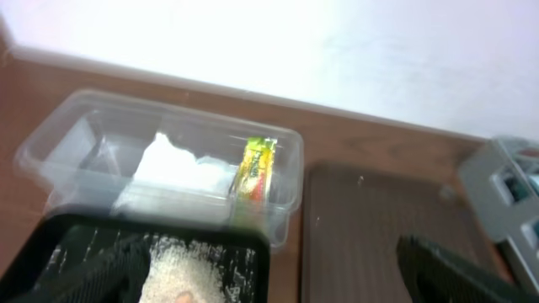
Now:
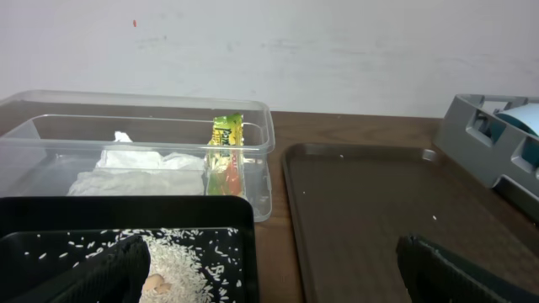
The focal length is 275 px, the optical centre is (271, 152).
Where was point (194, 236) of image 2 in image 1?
[219, 254]
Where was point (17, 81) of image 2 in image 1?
[62, 39]
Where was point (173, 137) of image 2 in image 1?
[208, 145]
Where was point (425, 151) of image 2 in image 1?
[445, 187]
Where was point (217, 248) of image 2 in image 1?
[236, 269]
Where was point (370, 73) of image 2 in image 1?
[416, 85]
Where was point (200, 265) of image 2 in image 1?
[221, 284]
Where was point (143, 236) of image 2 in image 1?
[177, 247]
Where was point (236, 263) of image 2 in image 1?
[250, 286]
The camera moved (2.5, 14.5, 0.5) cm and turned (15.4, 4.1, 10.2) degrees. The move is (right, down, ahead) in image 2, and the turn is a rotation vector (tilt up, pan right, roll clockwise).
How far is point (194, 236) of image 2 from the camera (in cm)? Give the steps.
Same point in image 1: (219, 254)
Lens distortion: small
With the camera's turn undone = (219, 254) rotated by (-15.4, -4.1, -10.2) degrees = (218, 364)
Shift in y = 364 - 236 = 128 px
Pixels from centre = 364 - 152 = 212 px
Depth = (focal length * move down - pixels from centre * move ahead) / shift = (275 * 14.5 - 212 * 0.5) / 128 = (3987.5 - 106) / 128 = 3881.5 / 128 = 30.3 cm
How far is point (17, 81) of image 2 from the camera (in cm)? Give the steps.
Same point in image 1: (62, 39)
Lens distortion: small
With the camera's turn undone = (62, 39) rotated by (-15.4, -4.1, -10.2) degrees = (31, 154)
Shift in y = 154 - 81 = 73 px
Pixels from centre = 154 - 152 = 2 px
Depth = (focal length * move down - pixels from centre * move ahead) / shift = (275 * 14.5 - 2 * 0.5) / 73 = (3987.5 - 1) / 73 = 3986.5 / 73 = 54.6 cm
